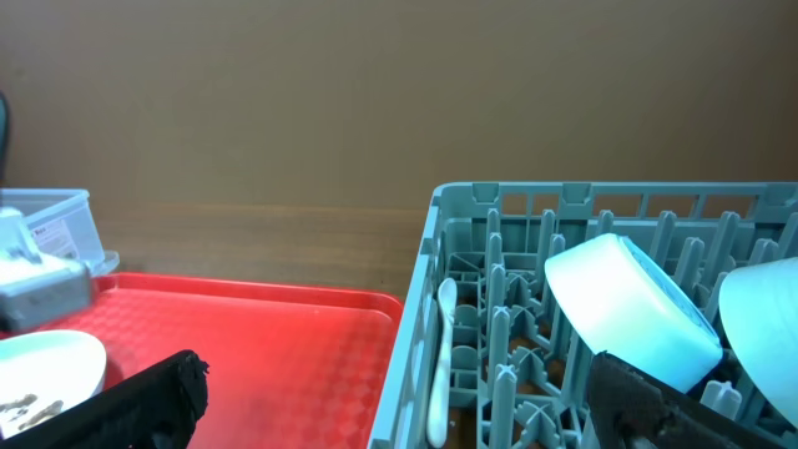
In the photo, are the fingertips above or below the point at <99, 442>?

The fingertips appear above the point at <99, 442> in the photo.

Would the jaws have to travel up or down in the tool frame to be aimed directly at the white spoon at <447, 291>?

It's down in the gripper's frame.

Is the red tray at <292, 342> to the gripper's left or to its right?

From what I can see, left.

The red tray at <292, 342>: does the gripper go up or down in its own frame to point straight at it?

Go down.

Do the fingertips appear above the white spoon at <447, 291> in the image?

No.

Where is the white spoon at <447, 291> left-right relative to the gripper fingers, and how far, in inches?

Roughly 1.8 in right.

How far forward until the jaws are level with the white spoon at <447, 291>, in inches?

It's 9.5 in.

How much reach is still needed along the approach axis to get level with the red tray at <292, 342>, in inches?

Something like 9.1 in.

